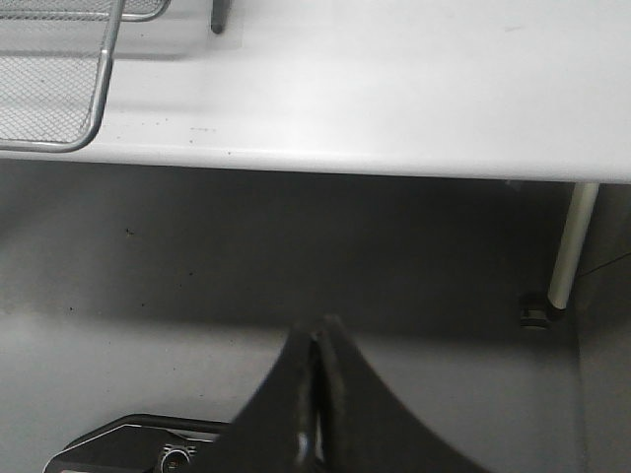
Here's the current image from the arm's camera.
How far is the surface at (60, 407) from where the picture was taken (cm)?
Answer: ~100.9 cm.
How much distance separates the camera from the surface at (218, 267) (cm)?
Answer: ~109.4 cm.
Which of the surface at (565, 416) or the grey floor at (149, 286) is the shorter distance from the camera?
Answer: The surface at (565, 416).
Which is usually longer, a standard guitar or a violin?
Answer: A standard guitar
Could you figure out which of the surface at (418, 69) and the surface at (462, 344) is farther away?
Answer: The surface at (462, 344).
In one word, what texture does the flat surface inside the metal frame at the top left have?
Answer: Mesh
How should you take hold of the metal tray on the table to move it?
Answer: Grip its rim firmly
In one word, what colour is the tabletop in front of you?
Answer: White
